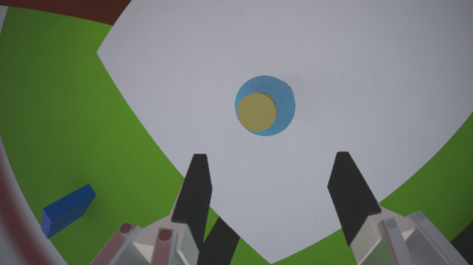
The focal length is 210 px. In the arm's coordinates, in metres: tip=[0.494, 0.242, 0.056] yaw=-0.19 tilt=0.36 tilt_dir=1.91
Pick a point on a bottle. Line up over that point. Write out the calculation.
Bottle: pixel (263, 107)
Going straight down, the gripper lands at: (282, 129)
Error right in the image ≈ -0.013 m
Error up in the image ≈ 0.026 m
Image right, in the arm's axes = (cos(yaw), sin(yaw)) = (cos(-0.19), sin(-0.19)) = (0.982, -0.189)
Image up, in the arm's axes = (-sin(yaw), cos(yaw)) = (0.189, 0.982)
Move = error right × image right + error up × image up = -0.013 × (0.982, -0.189) + 0.026 × (0.189, 0.982) = (-0.008, 0.028) m
Target = tip + move = (0.494, 0.242) + (-0.008, 0.028) = (0.486, 0.270) m
Length of the move = √((-0.008)² + 0.028²) = 0.029 m
Lined up before moving (within 0.02 m)? 0.029 ≥ 0.02, so no
